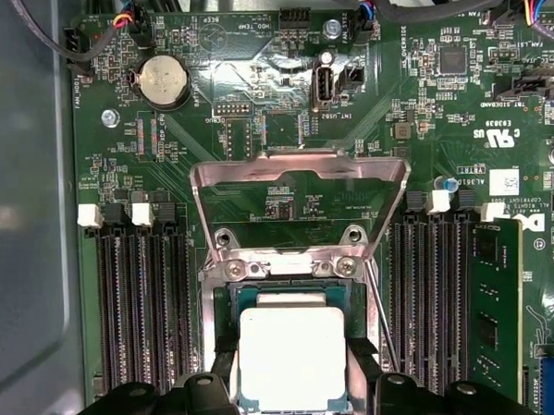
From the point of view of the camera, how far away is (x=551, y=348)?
0.534ft

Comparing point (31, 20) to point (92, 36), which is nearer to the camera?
point (31, 20)

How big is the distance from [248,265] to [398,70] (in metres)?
0.10

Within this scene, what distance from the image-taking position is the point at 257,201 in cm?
15.6

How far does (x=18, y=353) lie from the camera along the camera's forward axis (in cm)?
12.0

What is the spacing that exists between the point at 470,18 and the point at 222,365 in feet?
0.56

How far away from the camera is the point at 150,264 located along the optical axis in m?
0.15

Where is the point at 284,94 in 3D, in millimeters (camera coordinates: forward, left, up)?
(155, -3, 48)

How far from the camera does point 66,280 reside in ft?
0.48

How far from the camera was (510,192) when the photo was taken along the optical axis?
0.16m

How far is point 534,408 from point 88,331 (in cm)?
20.0

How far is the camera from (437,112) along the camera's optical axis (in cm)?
15.8

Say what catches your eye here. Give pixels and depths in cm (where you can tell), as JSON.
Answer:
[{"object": "coin battery", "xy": [166, 79], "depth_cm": 14.7}, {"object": "thin locking lever", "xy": [383, 317], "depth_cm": 15.8}, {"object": "cpu cover", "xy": [298, 160]}]

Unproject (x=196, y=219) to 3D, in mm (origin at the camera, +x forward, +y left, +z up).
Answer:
(155, 34, -5)

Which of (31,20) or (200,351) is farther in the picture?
(200,351)

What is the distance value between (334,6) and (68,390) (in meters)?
0.20

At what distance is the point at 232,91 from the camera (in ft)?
0.51

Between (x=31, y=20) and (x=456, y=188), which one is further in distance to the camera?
(x=456, y=188)
